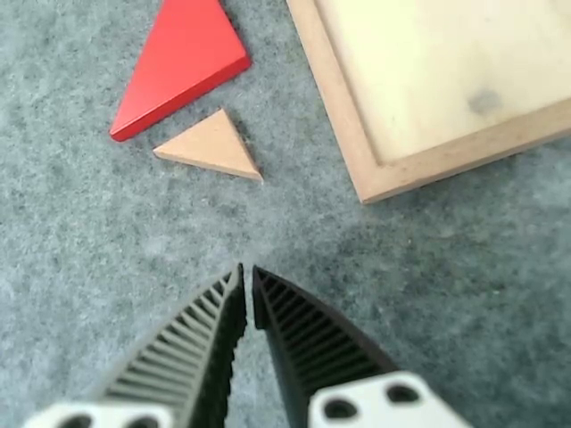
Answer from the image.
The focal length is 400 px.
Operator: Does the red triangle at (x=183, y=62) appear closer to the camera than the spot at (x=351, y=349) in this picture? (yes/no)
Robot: no
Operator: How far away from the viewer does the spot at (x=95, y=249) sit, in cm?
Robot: about 17.6 cm
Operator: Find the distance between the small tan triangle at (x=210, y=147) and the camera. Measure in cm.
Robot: about 16.2 cm
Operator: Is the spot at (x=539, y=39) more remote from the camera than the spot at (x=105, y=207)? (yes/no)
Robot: no
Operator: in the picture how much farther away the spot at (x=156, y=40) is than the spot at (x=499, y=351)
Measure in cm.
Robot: about 5.2 cm
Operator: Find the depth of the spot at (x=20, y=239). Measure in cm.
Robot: about 18.8 cm
